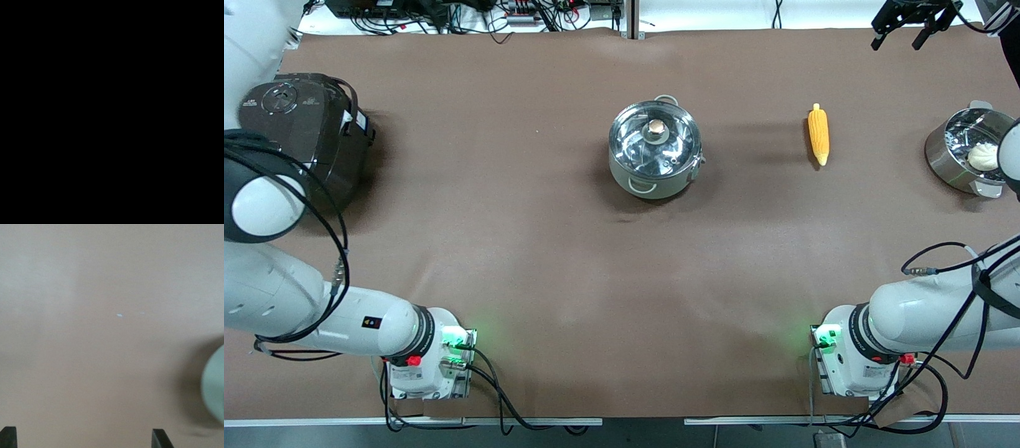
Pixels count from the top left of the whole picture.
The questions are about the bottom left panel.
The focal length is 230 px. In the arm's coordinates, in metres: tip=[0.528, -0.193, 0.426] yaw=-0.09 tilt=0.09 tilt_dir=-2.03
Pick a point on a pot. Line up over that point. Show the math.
Pot: pixel (218, 381)
Spot straight below the gripper: (100, 349)
Offset right in the picture ≈ 0.256 m
Offset up in the picture ≈ -0.056 m
Picture right, in the arm's axes = (cos(yaw), sin(yaw)) = (cos(-0.09), sin(-0.09)) = (0.996, -0.090)
Picture up, in the arm's axes = (-sin(yaw), cos(yaw)) = (0.090, 0.996)
Move = offset right × picture right + offset up × picture up = 0.256 × (0.996, -0.090) + (-0.056) × (0.090, 0.996) = (0.250, -0.079) m
New position = tip + move = (0.528, -0.193) + (0.250, -0.079) = (0.778, -0.272) m
Length of the move = √(0.250² + (-0.079)²) = 0.262 m
Lined up already (within 0.02 m)? 0.262 ≥ 0.02, so no
